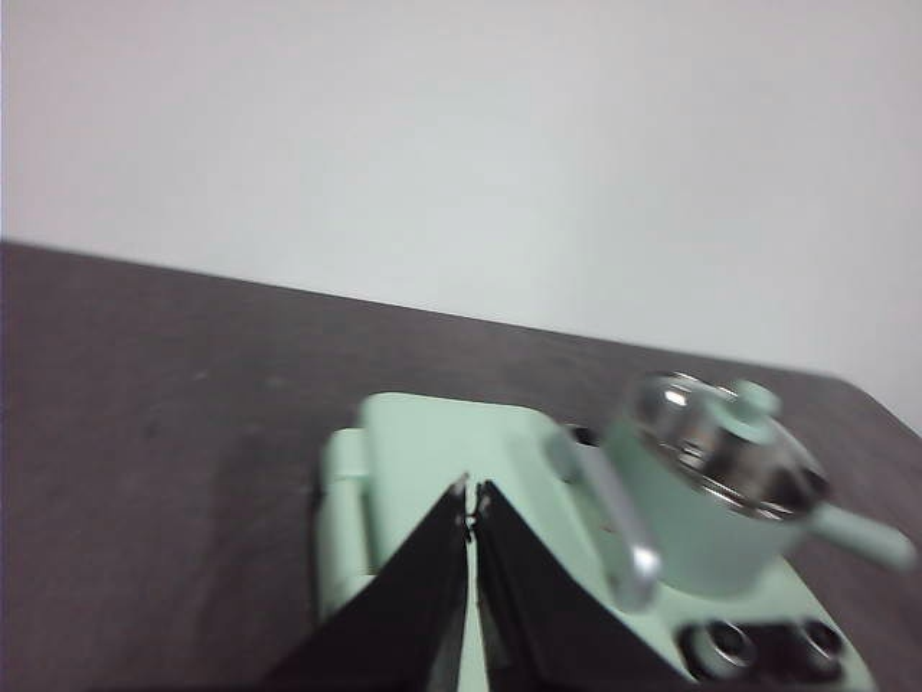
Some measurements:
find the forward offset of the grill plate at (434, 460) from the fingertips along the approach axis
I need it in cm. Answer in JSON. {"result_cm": 28.6}
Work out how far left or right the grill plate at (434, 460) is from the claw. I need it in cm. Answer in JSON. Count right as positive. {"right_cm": -2.7}
